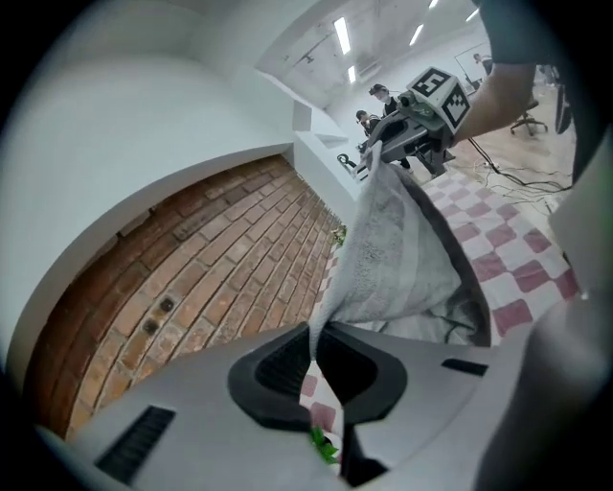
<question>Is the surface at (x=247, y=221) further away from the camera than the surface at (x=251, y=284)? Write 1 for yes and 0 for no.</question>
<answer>1</answer>
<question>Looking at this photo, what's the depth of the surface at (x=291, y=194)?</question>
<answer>84.9 centimeters</answer>
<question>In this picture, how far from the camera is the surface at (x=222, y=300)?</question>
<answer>38.3 centimeters</answer>
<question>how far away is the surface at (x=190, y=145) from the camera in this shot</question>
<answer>33.6 centimeters</answer>
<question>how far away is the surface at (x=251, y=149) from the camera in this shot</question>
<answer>54.5 centimeters</answer>
